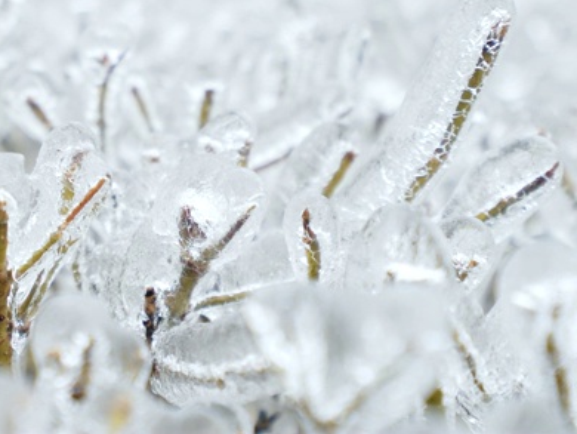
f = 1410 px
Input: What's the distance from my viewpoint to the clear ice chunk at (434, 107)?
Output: 25.8 centimetres
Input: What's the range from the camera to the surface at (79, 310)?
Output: 21.4 centimetres
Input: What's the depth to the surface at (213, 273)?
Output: 25.5 centimetres
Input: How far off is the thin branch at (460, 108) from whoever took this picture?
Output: 25.6 centimetres
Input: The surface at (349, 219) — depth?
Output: 26.2 centimetres
